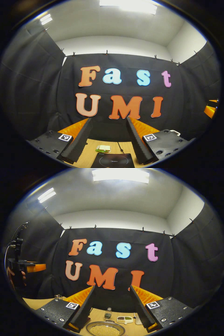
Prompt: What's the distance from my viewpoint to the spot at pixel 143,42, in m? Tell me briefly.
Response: Its depth is about 1.90 metres.

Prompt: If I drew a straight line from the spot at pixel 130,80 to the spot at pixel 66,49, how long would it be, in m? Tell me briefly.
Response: Straight line: 2.53 metres.

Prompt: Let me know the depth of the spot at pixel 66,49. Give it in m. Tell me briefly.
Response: Approximately 1.98 metres.

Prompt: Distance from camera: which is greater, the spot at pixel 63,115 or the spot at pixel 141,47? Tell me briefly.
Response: The spot at pixel 141,47 sits farther back.

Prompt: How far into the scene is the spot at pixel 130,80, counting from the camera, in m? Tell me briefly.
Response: Maybe 0.81 metres.

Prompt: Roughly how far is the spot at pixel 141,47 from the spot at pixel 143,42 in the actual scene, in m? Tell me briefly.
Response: I get 0.30 metres.

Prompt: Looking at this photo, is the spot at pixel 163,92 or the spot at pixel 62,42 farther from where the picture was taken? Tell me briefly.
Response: The spot at pixel 62,42 is deeper.

